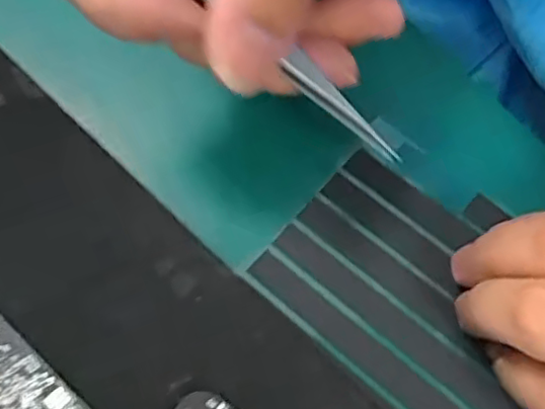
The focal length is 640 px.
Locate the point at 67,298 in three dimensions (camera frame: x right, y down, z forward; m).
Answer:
(-0.049, 0.022, 0.155)

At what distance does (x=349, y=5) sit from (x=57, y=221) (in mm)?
101

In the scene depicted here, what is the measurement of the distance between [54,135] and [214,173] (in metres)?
0.070

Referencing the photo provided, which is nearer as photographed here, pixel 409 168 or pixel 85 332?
pixel 85 332

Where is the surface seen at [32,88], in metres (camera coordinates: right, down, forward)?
(-0.068, -0.033, 0.184)

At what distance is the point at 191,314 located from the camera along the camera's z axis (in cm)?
15.6

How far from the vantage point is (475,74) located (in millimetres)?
283

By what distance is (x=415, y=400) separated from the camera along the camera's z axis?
189 mm

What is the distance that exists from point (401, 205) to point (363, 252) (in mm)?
21

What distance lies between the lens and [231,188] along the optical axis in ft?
0.756

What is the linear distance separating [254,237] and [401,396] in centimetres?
6.9

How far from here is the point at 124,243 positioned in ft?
0.536

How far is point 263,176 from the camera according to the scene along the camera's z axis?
0.750 ft

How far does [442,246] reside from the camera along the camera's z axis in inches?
8.11

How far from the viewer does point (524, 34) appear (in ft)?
0.680

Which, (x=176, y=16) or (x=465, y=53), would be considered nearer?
(x=176, y=16)

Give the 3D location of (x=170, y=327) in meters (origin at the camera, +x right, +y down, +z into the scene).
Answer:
(-0.024, 0.030, 0.155)

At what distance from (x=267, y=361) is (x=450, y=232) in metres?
0.086

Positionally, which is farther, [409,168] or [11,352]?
[409,168]

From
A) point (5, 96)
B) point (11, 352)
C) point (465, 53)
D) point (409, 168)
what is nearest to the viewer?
point (11, 352)

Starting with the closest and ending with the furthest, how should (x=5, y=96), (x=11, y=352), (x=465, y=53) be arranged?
(x=11, y=352) → (x=5, y=96) → (x=465, y=53)

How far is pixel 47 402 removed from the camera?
139 mm

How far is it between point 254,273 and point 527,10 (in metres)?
0.119
